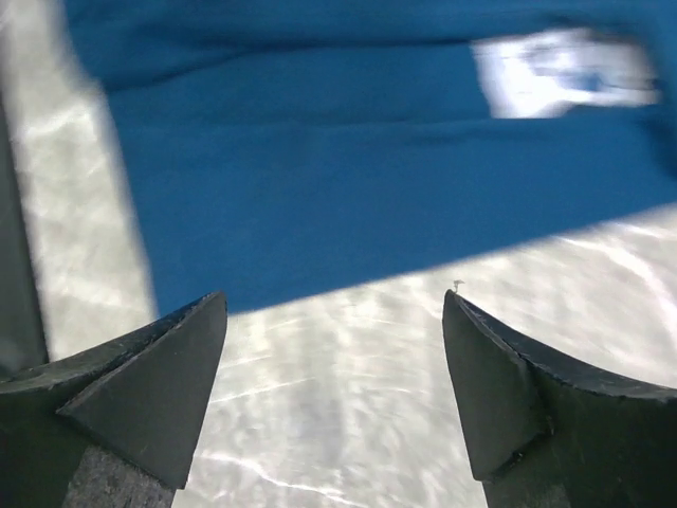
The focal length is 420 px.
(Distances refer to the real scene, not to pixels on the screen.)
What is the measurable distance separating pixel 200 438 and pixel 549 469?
26.6 cm

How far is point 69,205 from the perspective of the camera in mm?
257

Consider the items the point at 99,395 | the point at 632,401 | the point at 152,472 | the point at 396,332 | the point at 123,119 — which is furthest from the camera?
the point at 396,332

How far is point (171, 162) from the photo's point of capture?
26.5 centimetres

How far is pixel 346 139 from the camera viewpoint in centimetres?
28.2

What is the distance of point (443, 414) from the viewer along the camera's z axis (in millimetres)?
312

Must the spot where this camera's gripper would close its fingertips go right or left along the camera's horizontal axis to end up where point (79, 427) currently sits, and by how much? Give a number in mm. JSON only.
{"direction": "left", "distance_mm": 40}

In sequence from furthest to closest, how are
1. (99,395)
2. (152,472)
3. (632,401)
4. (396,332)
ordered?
(396,332) > (152,472) > (99,395) > (632,401)

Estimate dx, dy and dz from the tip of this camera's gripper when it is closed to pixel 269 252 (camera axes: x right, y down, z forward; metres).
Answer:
(-0.047, -0.018, 0.130)

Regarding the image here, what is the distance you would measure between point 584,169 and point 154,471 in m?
0.335

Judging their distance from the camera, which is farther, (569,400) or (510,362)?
(510,362)

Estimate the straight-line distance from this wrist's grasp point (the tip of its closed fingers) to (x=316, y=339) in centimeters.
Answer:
14.9

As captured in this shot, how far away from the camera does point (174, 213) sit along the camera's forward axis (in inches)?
10.51

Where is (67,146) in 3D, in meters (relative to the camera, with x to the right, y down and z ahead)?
(-0.173, -0.065, 0.255)

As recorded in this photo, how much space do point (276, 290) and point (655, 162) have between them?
0.310 metres

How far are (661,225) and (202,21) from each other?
375 millimetres

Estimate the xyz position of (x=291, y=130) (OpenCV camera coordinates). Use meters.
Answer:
(-0.037, -0.080, 0.275)

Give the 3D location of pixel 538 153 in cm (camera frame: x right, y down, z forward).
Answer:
(14.3, -7.3, 30.8)

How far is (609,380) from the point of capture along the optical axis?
0.074m

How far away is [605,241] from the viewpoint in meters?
0.325

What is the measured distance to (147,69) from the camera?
25.8cm

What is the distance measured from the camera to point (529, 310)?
0.318 metres

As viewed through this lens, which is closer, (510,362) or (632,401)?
(632,401)

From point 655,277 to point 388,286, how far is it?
0.225 meters

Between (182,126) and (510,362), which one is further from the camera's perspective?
(182,126)

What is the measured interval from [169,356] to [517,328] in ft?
0.914

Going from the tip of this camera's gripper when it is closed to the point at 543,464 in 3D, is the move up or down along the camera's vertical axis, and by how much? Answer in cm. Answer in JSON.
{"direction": "down", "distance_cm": 1.8}
